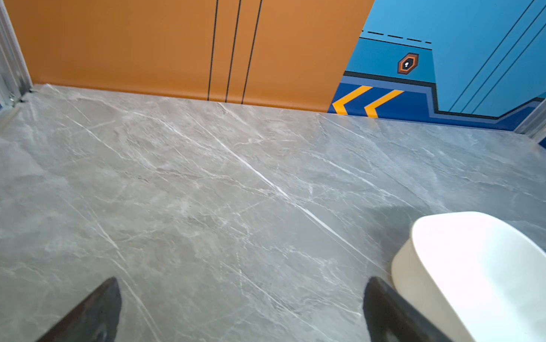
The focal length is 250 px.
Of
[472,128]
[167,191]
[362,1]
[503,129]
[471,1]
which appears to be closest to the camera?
[167,191]

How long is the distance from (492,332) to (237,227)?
0.289 m

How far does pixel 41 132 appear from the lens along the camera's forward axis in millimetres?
318

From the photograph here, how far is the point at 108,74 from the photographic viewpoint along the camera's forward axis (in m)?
0.428

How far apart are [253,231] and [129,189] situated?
16.1 centimetres

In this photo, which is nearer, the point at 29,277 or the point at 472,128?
the point at 29,277

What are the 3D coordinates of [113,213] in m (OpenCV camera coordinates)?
(-0.183, 0.045, 0.271)

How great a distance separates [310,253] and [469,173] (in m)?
0.401

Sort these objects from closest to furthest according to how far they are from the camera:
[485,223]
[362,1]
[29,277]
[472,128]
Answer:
[29,277] < [485,223] < [362,1] < [472,128]

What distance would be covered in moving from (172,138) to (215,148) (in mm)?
70

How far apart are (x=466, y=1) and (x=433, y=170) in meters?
0.306

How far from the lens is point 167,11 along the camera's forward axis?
38.7cm

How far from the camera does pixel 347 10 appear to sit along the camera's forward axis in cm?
45.3

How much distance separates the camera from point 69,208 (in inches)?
10.23

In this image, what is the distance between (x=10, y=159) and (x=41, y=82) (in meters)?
0.216

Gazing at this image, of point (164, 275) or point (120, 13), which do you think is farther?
point (120, 13)

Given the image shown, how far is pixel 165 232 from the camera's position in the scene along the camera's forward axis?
0.274 meters

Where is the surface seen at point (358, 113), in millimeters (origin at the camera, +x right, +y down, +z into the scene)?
(199, -131, 616)

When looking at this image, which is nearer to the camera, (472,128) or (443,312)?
(443,312)

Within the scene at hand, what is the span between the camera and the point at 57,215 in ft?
0.825

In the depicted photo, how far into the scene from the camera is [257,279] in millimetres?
271

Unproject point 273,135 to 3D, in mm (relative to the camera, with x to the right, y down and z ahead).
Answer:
(-2, -60, 450)

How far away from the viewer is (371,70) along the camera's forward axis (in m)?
0.546
